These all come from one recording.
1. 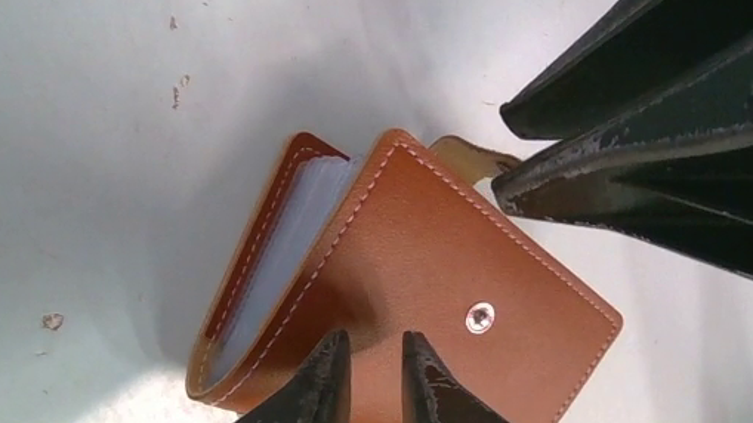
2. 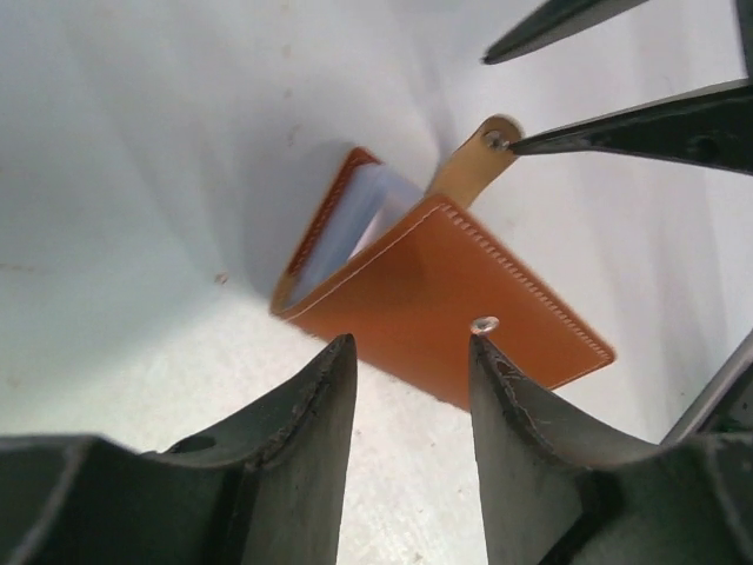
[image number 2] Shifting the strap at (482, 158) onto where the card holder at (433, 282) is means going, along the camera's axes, 21 mm to the left, 50 mm down and 39 mm back.
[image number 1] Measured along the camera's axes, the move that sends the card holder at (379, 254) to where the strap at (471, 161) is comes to 26 mm to the right, 27 mm up and 31 mm forward.
